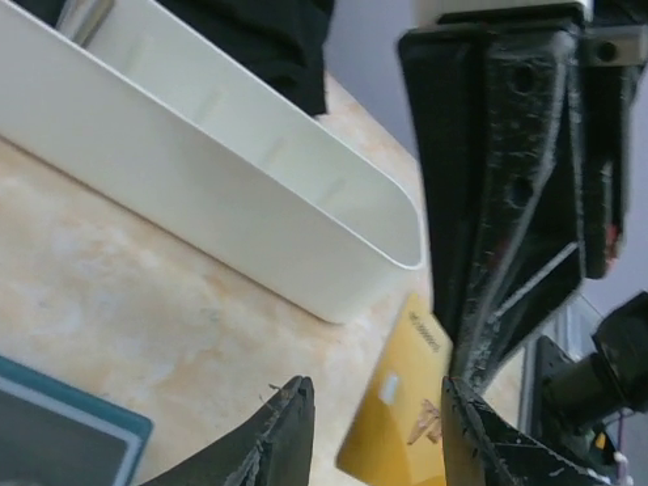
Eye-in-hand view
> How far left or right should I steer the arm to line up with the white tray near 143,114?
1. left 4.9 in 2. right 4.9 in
1
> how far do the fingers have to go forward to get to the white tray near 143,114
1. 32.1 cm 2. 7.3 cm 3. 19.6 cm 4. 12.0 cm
3
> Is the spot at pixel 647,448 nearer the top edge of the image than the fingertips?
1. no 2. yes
1
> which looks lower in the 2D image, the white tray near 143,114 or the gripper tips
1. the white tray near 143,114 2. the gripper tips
2
